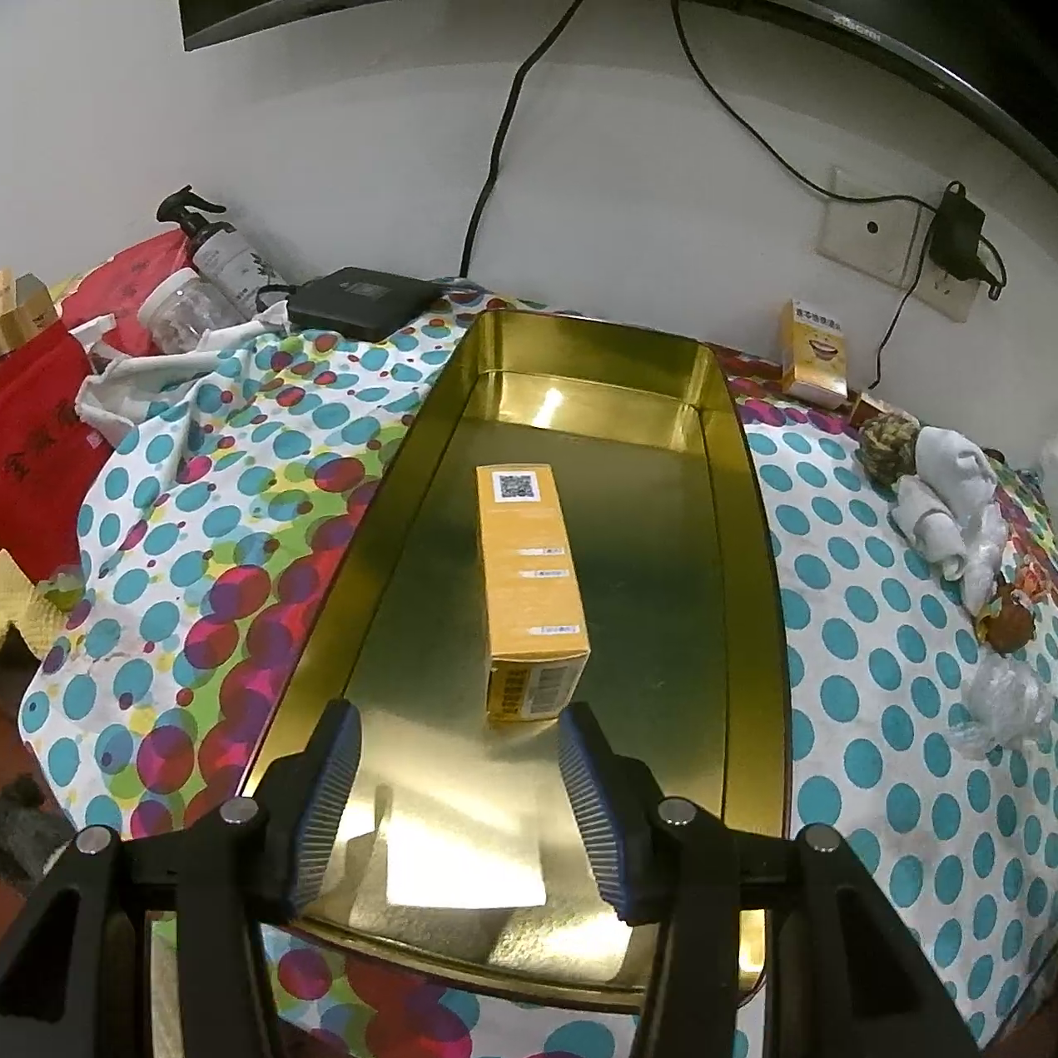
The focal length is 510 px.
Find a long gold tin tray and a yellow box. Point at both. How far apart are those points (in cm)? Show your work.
Long gold tin tray: at (458, 873), depth ≈ 15.2 cm
Yellow box: at (532, 595), depth ≈ 15.7 cm
Difference in the image plane ≈ 9.8 cm
Depth difference = 15.7 - 15.2 = 0.5 cm
Distance = √(difference in the image plane² + depth difference²) = √(9.8² + 0.5²) = 9.8 cm
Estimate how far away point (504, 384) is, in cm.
32.3
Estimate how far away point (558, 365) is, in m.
0.317
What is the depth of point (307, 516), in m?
0.262
